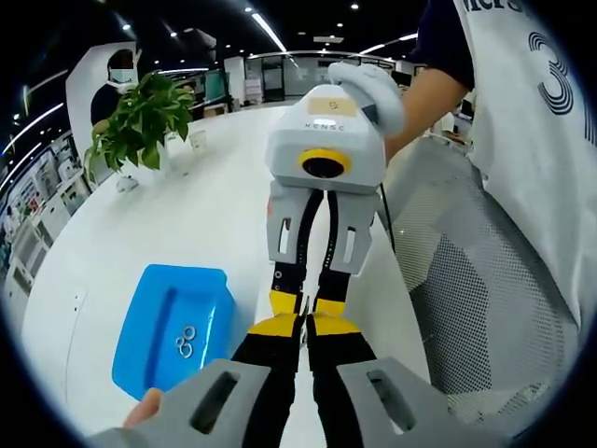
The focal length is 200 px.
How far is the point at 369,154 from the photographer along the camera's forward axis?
9.3cm

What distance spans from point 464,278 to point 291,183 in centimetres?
24.7

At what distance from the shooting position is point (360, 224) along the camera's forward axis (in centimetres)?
14.2

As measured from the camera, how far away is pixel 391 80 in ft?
0.286

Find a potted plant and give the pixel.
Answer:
(145,122)

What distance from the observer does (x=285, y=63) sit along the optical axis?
4.532 m

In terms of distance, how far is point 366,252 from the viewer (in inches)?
5.42

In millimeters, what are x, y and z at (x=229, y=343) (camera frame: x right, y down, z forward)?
(-83, 131, 182)

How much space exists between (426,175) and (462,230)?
10.8cm

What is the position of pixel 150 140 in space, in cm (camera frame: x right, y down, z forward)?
(-40.2, -22.5, 37.0)

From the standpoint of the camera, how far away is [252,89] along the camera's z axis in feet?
16.522

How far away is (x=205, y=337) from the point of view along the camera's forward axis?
0.182 metres

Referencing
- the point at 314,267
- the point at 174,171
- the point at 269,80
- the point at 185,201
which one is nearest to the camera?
the point at 314,267

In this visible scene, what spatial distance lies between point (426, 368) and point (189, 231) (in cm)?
41.5

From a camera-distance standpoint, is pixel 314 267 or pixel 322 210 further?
pixel 322 210

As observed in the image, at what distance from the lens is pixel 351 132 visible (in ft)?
0.281

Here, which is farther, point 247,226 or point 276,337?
point 247,226

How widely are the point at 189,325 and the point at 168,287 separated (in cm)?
6.7
